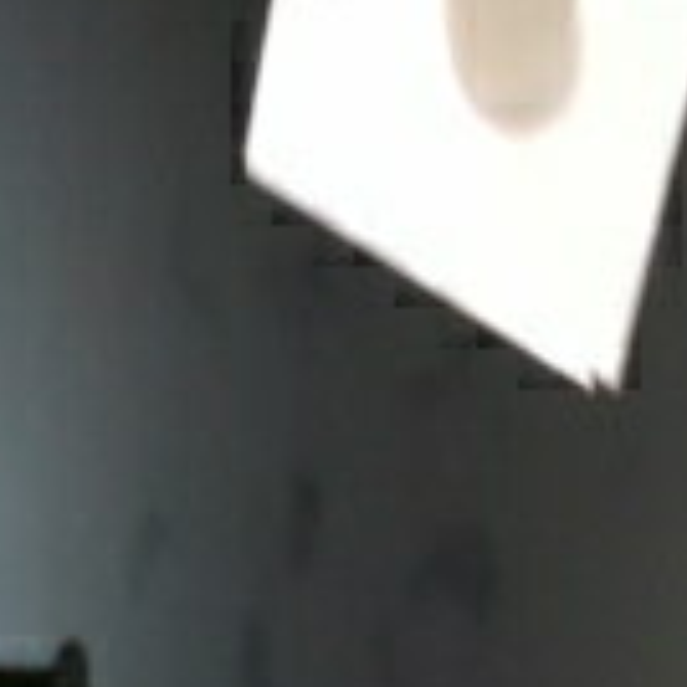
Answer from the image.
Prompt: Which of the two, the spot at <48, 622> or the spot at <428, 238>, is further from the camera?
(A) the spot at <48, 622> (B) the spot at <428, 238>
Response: (A) the spot at <48, 622>

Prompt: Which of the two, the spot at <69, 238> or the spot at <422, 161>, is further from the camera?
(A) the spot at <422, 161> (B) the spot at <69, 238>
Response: (B) the spot at <69, 238>

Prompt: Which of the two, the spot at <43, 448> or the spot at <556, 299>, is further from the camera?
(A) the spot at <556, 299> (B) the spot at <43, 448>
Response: (B) the spot at <43, 448>

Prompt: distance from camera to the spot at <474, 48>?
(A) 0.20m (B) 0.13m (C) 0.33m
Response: (B) 0.13m

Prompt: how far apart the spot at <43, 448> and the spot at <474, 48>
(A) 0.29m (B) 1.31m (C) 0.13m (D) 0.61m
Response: (C) 0.13m

